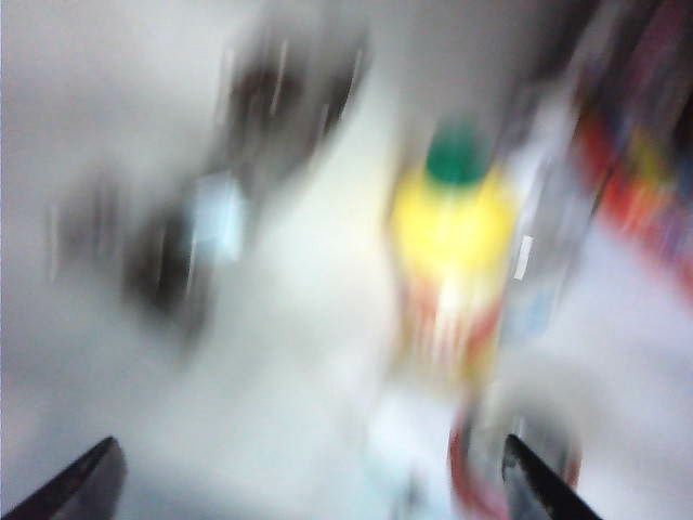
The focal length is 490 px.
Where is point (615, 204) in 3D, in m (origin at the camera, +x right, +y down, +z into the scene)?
(0.172, -0.036, 0.325)

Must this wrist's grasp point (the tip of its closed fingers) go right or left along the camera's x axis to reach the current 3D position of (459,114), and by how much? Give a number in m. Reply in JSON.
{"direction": "right", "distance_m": 0.074}

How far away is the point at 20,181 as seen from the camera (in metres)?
0.347

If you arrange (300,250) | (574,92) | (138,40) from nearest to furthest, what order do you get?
(300,250) → (574,92) → (138,40)

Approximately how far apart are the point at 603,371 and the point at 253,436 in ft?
0.832

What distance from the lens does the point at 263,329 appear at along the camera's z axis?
275 mm

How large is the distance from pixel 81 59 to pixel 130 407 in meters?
0.294

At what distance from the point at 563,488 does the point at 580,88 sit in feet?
1.019

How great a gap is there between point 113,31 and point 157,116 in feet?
0.398

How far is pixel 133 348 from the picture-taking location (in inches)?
11.25

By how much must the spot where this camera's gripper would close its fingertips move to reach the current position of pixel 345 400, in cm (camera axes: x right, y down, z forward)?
(0.5, 4.7, 19.7)

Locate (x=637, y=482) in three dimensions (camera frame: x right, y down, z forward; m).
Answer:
(0.184, 0.145, 0.319)

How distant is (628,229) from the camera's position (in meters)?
0.338

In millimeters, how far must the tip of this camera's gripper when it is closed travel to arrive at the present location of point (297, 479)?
216

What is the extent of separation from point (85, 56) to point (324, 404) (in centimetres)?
34.4

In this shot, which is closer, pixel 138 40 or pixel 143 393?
pixel 143 393

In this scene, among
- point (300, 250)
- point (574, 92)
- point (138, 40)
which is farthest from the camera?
point (138, 40)

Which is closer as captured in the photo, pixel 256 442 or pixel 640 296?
pixel 256 442

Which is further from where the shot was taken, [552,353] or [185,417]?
[552,353]

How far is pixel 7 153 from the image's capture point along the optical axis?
362mm

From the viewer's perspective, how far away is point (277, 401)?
0.937 feet

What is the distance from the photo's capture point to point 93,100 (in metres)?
0.379

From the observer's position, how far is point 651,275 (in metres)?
0.393

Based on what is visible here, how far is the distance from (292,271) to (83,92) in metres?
0.252

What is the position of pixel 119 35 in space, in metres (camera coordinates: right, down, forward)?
(-0.195, -0.186, 0.413)

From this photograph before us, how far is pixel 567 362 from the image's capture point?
1.210 feet

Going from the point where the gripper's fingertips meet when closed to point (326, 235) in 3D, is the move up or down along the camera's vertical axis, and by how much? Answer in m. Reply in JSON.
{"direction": "up", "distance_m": 0.049}
